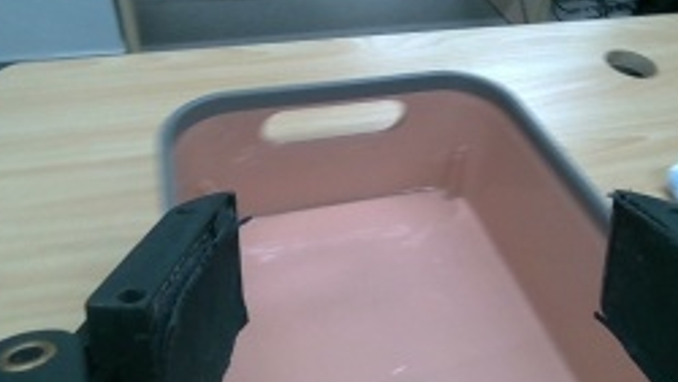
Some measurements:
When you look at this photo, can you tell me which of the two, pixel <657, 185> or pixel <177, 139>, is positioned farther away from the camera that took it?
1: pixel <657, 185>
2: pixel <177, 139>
1

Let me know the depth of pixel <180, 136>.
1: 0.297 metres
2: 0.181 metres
1

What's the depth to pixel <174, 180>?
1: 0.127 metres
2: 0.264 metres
2

